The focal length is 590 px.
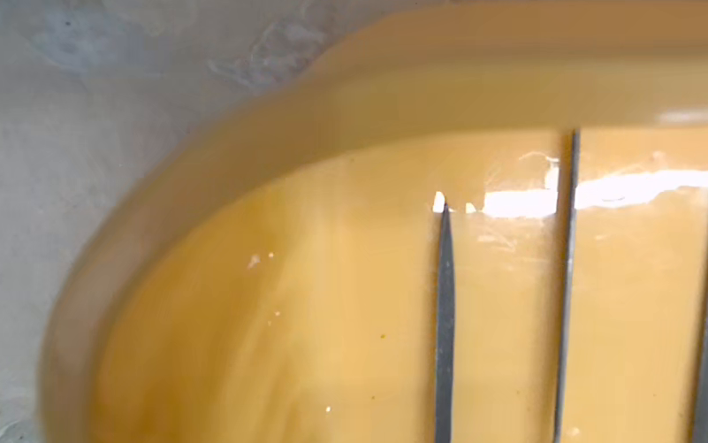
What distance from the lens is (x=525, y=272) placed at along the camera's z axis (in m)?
0.133

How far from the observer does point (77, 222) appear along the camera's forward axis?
0.145 meters

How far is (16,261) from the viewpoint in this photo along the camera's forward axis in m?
0.153

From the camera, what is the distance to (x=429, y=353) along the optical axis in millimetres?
148

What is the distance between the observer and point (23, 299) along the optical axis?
15.9 cm

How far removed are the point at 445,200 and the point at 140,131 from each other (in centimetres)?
6.2

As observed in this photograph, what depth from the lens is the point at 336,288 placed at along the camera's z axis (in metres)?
0.140

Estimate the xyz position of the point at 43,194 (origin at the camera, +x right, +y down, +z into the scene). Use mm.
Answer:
(-62, -5, 142)

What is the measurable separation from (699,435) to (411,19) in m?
0.131

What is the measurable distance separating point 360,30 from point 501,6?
2.7cm

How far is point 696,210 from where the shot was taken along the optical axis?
0.118m

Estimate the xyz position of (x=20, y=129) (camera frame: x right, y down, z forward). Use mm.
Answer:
(-63, -17, 135)

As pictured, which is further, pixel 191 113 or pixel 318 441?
pixel 318 441

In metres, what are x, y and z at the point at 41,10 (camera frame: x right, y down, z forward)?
(-0.053, -0.036, 0.122)

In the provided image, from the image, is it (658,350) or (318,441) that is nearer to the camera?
(658,350)

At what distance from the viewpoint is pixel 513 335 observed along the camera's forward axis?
0.466 ft

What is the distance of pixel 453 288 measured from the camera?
0.448 feet

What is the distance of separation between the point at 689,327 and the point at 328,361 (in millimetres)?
90

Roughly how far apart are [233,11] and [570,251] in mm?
82

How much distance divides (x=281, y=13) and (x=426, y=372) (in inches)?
3.39
